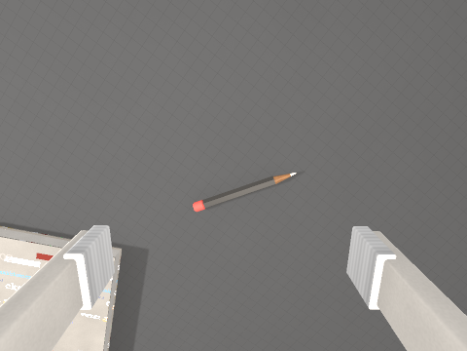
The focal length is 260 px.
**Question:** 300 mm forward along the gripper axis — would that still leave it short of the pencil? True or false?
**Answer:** false

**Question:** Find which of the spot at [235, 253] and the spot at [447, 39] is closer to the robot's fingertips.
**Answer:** the spot at [235, 253]

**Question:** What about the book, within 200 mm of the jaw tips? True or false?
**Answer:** false

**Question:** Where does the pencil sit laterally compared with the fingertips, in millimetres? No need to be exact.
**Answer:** right by 7 mm

